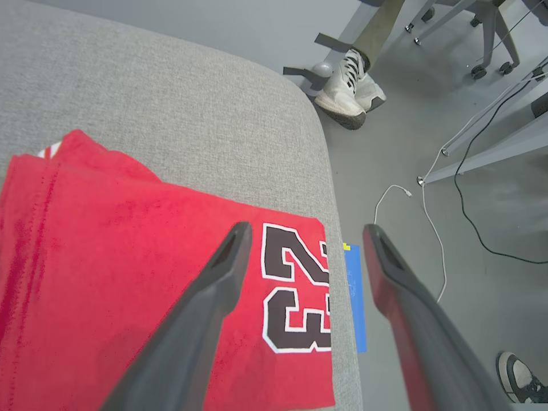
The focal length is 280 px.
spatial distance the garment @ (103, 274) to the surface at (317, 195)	8.0 inches.
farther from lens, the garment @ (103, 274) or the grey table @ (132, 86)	The grey table.
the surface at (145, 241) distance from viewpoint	7.1 inches.
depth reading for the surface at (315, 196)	11.8 inches.
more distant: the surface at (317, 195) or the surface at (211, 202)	The surface at (317, 195).
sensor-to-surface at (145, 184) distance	7.7 inches.
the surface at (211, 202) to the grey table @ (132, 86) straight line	5.2 inches.
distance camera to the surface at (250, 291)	8.3 inches.
